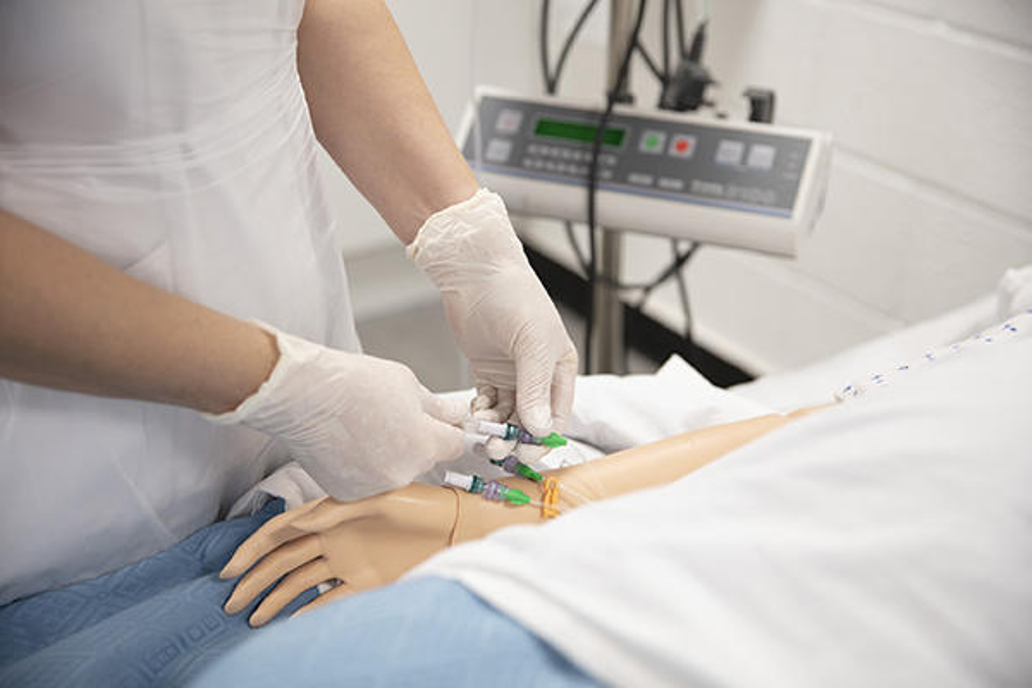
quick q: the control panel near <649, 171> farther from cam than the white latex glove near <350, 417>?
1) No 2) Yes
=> 2)
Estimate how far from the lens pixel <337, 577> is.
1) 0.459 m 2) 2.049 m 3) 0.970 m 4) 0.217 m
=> 3)
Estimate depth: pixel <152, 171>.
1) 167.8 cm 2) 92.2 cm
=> 2)
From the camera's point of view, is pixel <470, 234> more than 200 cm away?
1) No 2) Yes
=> 1)
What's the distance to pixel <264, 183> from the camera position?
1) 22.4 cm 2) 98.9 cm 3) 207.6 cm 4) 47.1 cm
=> 2)
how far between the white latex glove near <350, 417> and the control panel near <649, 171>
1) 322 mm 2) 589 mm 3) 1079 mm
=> 2)
